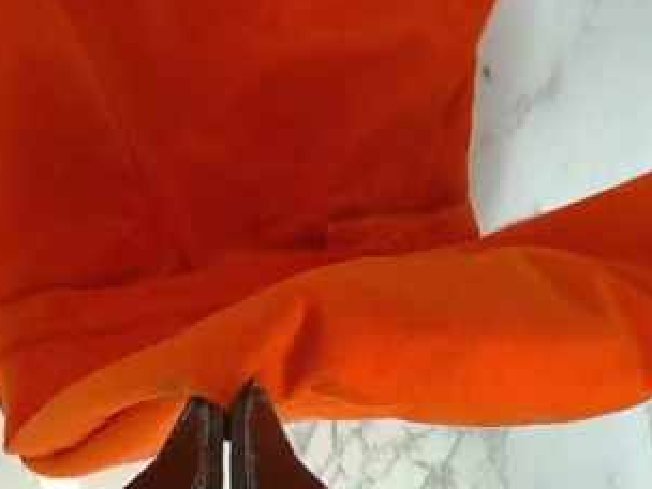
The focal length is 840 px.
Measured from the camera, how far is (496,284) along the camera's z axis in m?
0.182

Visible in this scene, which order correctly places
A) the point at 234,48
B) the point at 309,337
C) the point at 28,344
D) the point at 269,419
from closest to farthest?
the point at 269,419 → the point at 309,337 → the point at 28,344 → the point at 234,48

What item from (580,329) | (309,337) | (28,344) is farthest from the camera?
(28,344)

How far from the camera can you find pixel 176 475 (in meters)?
0.100

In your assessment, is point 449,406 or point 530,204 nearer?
point 449,406

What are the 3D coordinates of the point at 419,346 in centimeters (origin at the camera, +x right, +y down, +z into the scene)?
(1.8, 2.0, 16.7)

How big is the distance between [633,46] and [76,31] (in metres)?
0.282

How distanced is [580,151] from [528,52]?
0.061m

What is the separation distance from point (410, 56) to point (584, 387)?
0.597 ft

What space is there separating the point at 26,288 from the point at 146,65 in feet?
0.277

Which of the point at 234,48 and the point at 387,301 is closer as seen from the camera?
the point at 387,301

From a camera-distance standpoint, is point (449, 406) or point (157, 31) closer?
point (449, 406)

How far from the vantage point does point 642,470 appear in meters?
0.519

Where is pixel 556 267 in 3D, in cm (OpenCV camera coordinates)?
(5.0, 0.5, 19.1)

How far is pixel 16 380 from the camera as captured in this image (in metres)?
0.259

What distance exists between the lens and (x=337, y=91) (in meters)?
0.320

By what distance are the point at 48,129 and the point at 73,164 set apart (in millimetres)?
14

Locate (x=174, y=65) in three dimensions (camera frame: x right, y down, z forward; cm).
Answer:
(-5.2, -6.1, 28.7)

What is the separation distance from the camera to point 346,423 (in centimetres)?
37.7

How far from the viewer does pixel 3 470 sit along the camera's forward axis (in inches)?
11.38

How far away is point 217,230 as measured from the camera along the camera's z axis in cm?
30.3

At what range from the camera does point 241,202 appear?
30.7 cm

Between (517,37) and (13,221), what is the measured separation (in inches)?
9.26
